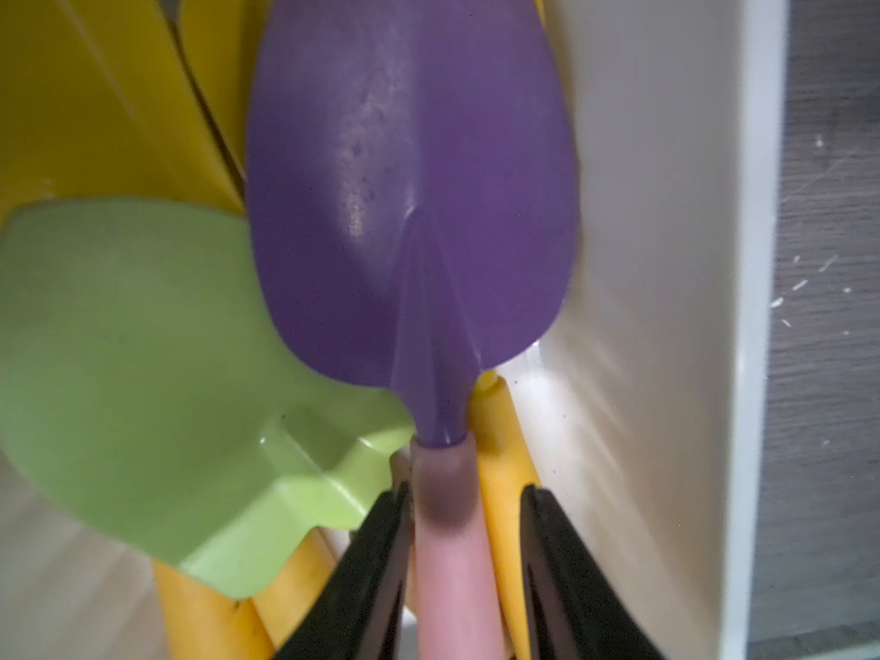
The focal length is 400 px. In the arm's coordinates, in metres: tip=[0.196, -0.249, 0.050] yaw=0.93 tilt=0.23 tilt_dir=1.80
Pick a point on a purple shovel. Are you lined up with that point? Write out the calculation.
Purple shovel: at (407, 160)
Where the gripper would land: (454, 517)
Error right in the image ≈ -0.008 m
Error up in the image ≈ 0.076 m
Image right, in the arm's axes = (cos(yaw), sin(yaw)) = (cos(0.93), sin(0.93)) = (0.598, 0.802)
Image up, in the arm's axes = (-sin(yaw), cos(yaw)) = (-0.802, 0.598)
Move = error right × image right + error up × image up = -0.008 × (0.598, 0.802) + 0.076 × (-0.802, 0.598) = (-0.066, 0.039) m
Target = tip + move = (0.196, -0.249) + (-0.066, 0.039) = (0.130, -0.210) m
Distance to move = √((-0.066)² + 0.039²) = 0.077 m
Lined up (within 0.02 m)? 0.077 ≥ 0.02, so no
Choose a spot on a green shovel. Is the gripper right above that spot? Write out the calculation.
Green shovel: at (135, 348)
Where the gripper would land: (454, 517)
Error right in the image ≈ -0.060 m
Error up in the image ≈ 0.045 m
Image right, in the arm's axes = (cos(yaw), sin(yaw)) = (cos(0.93), sin(0.93)) = (0.598, 0.802)
Image up, in the arm's axes = (-sin(yaw), cos(yaw)) = (-0.802, 0.598)
Move = error right × image right + error up × image up = -0.060 × (0.598, 0.802) + 0.045 × (-0.802, 0.598) = (-0.072, -0.021) m
Target = tip + move = (0.196, -0.249) + (-0.072, -0.021) = (0.124, -0.270) m
Distance to move = √((-0.072)² + (-0.021)²) = 0.075 m
Lined up (within 0.02 m)? 0.075 ≥ 0.02, so no
